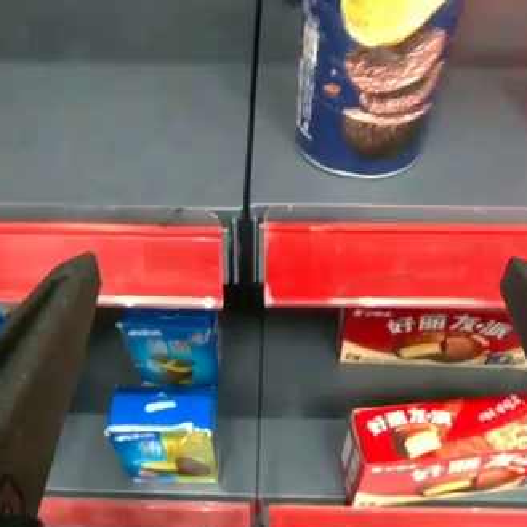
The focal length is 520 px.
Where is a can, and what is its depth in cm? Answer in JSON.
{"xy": [374, 40], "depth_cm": 20.8}
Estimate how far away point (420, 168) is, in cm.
26.4
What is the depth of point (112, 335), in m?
0.657
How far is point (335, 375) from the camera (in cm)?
63.1
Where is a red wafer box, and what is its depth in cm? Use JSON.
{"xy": [470, 446], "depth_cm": 47.6}
